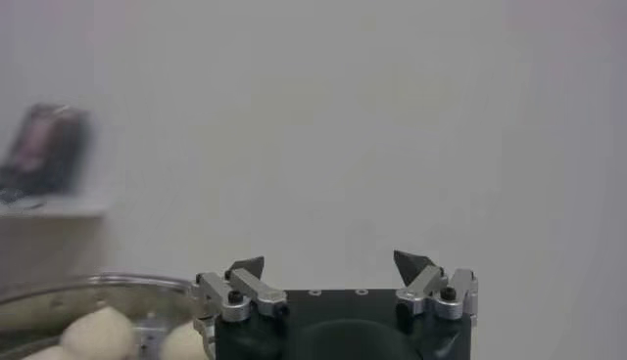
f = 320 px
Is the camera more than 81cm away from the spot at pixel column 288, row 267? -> Nope.
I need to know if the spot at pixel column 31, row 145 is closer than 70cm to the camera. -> Nope.
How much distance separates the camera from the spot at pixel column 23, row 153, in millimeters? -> About 1064mm.
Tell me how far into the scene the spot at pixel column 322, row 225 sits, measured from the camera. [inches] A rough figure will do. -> Roughly 23in.
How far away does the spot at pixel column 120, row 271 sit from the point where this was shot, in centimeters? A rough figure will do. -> Somewhere near 82cm.
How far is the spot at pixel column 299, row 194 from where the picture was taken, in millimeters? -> Looks like 626mm.
